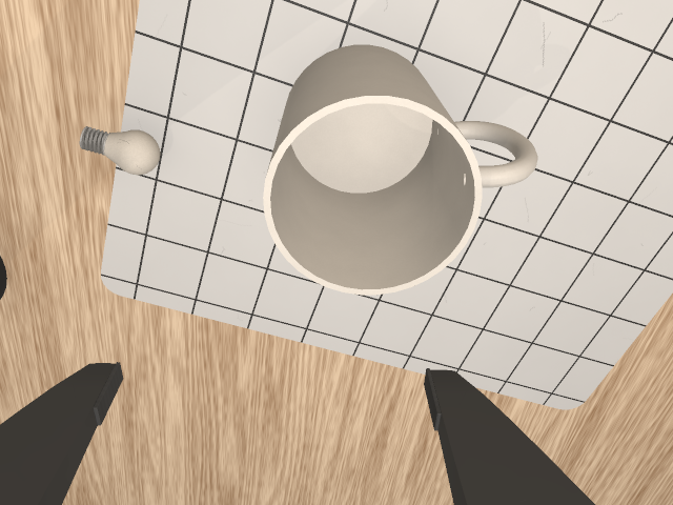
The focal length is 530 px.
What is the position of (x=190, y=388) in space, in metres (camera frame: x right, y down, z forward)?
(-0.117, 0.109, 0.427)

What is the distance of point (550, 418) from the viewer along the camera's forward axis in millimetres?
448

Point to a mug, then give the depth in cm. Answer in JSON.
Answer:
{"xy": [378, 174], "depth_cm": 33.0}

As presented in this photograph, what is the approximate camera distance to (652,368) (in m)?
0.42

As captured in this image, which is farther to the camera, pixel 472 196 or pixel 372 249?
pixel 372 249

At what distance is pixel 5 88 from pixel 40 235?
0.315 ft

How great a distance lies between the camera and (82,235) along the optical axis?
1.165 ft

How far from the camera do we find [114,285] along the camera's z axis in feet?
1.23

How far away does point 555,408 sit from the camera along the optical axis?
44.2cm

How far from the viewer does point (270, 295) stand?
1.249 ft

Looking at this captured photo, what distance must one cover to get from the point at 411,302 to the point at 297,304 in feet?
0.27

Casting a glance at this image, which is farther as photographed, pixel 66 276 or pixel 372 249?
pixel 66 276

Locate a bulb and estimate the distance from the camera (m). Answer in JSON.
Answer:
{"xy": [123, 148], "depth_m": 0.300}

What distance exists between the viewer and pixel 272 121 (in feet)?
1.04

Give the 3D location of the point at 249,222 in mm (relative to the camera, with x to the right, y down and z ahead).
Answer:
(-57, -20, 351)

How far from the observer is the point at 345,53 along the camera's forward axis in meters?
0.28

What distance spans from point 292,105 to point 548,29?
0.503ft

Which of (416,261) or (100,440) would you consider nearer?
(416,261)

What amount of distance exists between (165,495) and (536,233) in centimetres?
40.3
